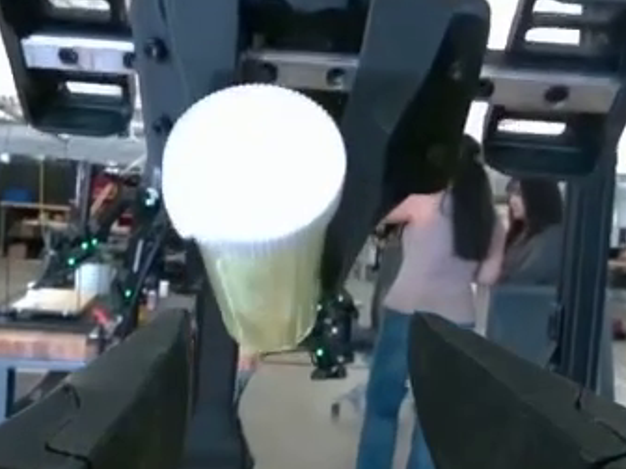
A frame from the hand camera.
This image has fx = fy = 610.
- What distance is the point at [0, 393] from the camera at?
[A] 2.97 m [B] 1.55 m
- [B]
- Would you say the point at [97, 304] or the point at [15, 160] is farther from the camera?
[A] the point at [15, 160] [B] the point at [97, 304]
- [A]
- the point at [598, 339] further than 1 m from cam
[A] Yes [B] No
- [B]
